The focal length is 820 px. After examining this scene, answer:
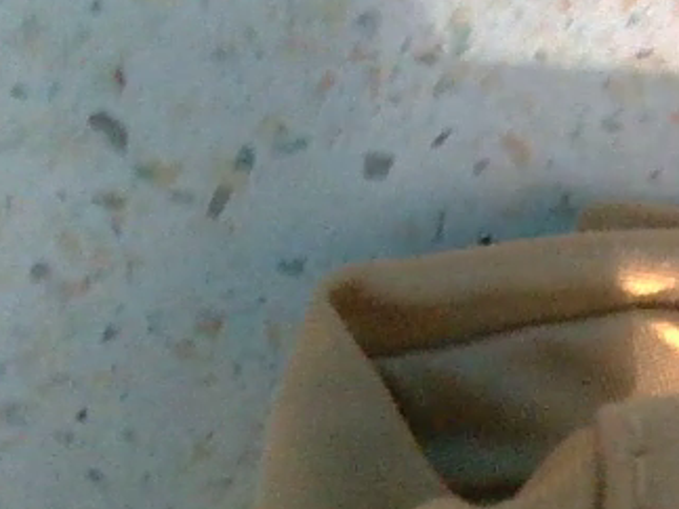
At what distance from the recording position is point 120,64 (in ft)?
0.26

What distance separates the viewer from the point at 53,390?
85 mm

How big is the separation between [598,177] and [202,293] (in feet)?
0.14

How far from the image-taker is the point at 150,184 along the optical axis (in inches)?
3.25

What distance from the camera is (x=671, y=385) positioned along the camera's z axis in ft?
0.27

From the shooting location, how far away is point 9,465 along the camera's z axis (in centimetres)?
8.5

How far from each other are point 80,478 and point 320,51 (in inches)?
1.95

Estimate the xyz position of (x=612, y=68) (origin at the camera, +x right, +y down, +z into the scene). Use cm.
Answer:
(2.9, -2.0, 8.6)

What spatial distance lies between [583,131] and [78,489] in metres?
0.07

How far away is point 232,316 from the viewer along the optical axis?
0.09 m

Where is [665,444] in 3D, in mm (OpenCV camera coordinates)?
(24, 14, 57)

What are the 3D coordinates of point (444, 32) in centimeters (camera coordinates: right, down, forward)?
(1.1, -2.2, 8.4)

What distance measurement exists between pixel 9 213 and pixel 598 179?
0.06 metres

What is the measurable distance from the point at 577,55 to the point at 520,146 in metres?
0.01

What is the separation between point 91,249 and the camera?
0.08m

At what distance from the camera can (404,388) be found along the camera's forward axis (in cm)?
8.4

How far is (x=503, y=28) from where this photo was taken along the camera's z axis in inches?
3.32
